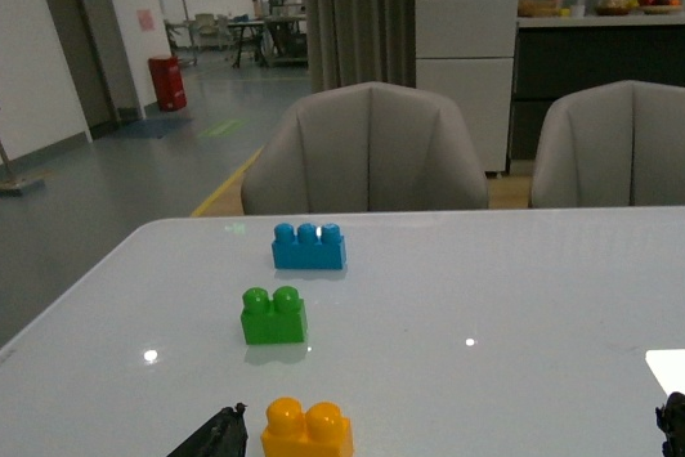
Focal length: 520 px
L/R of the small plastic yellow block w.r.t. gripper: left
Camera frame vertical offset sign from the gripper's centerline for the small plastic yellow block: down
the small plastic yellow block forward separation from the fingertips along the approach axis: 0.198 meters
